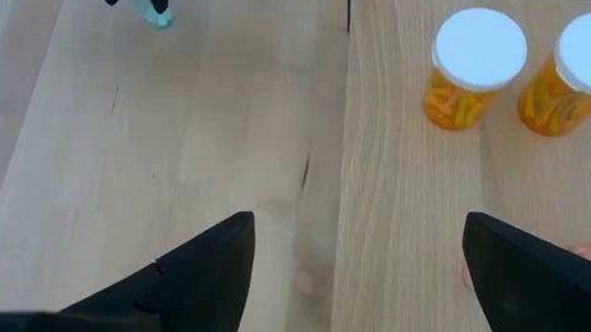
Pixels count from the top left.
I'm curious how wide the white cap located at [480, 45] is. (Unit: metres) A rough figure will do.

roughly 0.05 m

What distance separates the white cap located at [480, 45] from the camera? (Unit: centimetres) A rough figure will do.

roughly 21 cm

